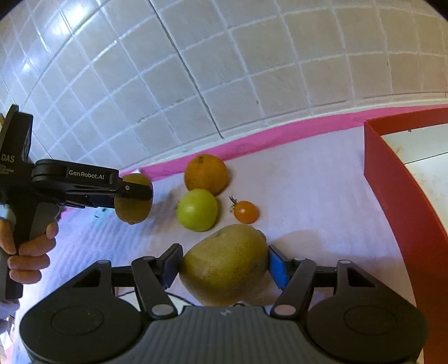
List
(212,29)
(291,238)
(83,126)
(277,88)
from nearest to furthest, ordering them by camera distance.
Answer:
(291,238)
(212,29)
(277,88)
(83,126)

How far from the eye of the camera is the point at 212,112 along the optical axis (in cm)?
31.2

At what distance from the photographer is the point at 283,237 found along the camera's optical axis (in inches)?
7.57

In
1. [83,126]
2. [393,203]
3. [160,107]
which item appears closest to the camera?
[393,203]

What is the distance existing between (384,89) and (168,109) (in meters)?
0.35

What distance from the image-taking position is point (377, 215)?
160mm

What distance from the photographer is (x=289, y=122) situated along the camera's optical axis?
0.30 meters

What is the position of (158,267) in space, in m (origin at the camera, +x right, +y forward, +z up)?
(-0.033, 0.098, -0.034)

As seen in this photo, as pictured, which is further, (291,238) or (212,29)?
(212,29)

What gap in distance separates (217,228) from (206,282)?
0.417 ft

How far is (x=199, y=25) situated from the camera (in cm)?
21.4

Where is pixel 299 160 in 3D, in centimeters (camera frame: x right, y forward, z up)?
(9.5, 25.2, 4.7)

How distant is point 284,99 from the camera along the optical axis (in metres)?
0.28

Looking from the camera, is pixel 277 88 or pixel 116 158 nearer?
pixel 277 88

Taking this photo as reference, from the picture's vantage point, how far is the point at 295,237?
18.7 cm

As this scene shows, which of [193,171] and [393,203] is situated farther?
[193,171]

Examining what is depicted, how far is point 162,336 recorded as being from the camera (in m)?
0.04

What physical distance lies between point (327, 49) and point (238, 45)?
0.12 m

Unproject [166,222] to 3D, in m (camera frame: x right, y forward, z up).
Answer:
(-0.079, 0.280, -0.033)

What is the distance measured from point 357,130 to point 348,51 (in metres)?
0.12

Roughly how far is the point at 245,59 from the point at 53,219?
30.7cm

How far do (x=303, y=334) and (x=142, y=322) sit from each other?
45 millimetres

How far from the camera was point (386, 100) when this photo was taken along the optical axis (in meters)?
0.23
